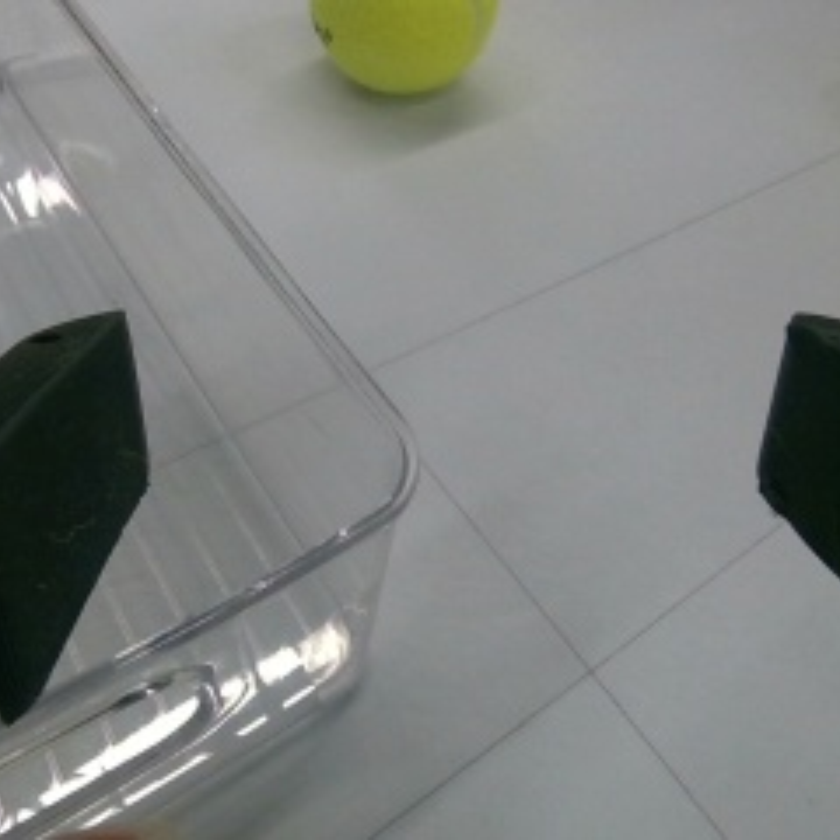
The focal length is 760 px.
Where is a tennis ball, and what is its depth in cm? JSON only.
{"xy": [404, 43], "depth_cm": 24.6}
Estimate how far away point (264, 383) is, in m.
0.195
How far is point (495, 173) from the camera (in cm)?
25.8
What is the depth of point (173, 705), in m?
0.143
